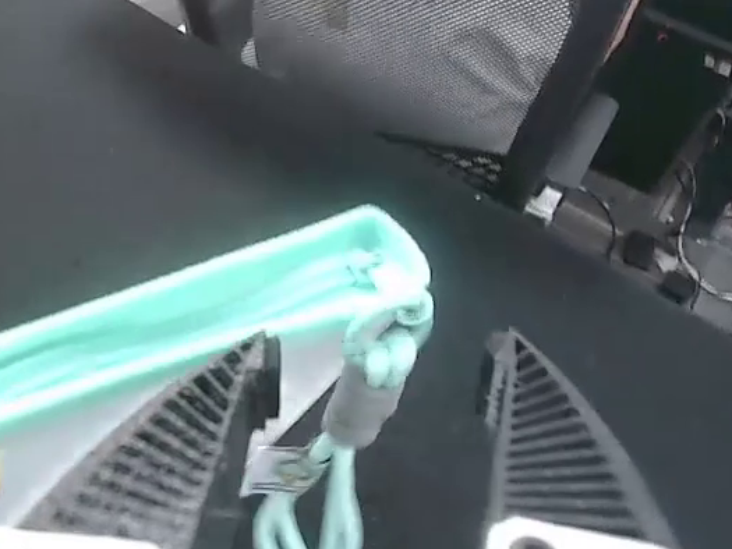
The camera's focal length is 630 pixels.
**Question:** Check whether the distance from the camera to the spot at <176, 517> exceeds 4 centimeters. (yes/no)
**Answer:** Yes

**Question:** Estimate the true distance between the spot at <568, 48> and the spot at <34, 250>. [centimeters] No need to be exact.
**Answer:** 43 centimeters

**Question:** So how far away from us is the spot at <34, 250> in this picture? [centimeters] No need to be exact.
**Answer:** 38 centimeters

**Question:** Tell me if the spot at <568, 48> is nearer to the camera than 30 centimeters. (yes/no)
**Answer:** No

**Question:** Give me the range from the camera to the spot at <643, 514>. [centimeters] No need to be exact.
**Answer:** 9 centimeters

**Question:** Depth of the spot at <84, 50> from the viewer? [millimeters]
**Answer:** 512 millimeters

